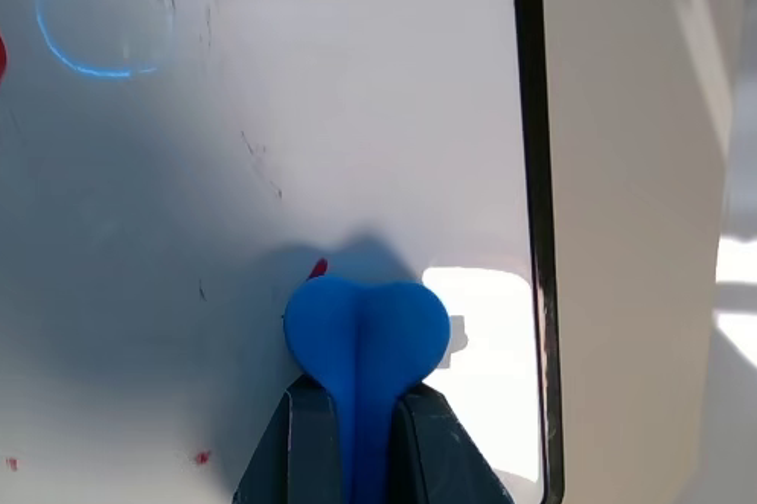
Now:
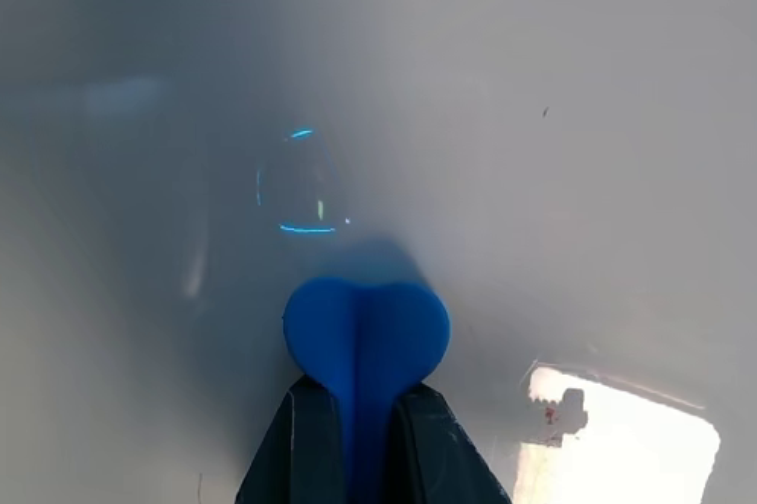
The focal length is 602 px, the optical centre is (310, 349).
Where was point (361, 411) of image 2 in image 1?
moved
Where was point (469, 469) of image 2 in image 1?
on the gripper
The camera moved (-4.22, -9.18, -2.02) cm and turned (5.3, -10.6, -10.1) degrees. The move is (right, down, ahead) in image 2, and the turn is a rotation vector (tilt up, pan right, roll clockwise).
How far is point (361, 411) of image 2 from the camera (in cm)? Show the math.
Same point in image 1: it moved, so can't triangulate
Depth ≈ 10.6 cm
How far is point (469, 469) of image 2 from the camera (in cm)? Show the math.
Same point in image 1: it moves with the camera, so can't triangulate
Depth ≈ 9.0 cm
